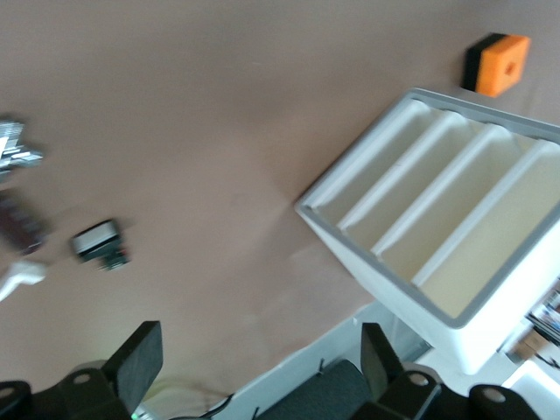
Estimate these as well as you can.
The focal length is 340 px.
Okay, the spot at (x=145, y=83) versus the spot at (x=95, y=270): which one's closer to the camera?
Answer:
The spot at (x=145, y=83).
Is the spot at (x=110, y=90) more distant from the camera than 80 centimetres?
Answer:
No.
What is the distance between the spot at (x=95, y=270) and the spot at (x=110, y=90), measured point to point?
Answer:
22.2 centimetres.
